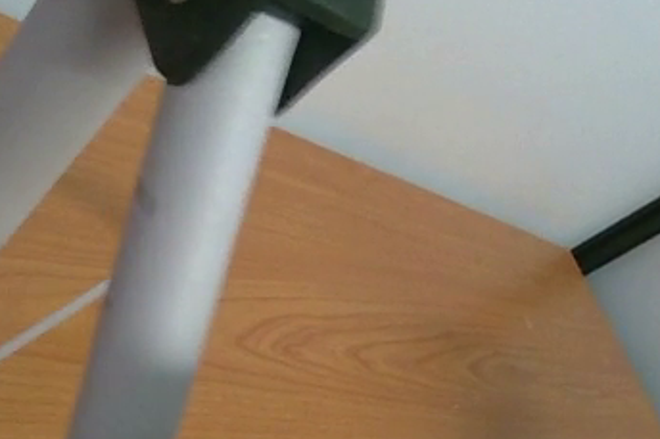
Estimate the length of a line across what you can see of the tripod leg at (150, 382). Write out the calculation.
Physical size ≈ 1.2 cm
Edges: (89, 364), (186, 394)
Size in pixels = sqrt((186 - 89)^2 + (394 - 364)^2) = 102 px
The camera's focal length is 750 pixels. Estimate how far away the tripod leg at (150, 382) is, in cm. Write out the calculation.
Distance from the camera = focal length * physical size / size in pixels = 750 * 1.2 / 102 = 8.8 cm
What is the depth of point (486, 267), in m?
0.71
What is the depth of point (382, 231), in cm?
60.3
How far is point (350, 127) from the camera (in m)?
0.61
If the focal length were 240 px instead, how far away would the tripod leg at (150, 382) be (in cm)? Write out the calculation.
Distance from the camera = focal length * physical size / size in pixels = 240 * 1.2 / 102 = 2.8 cm
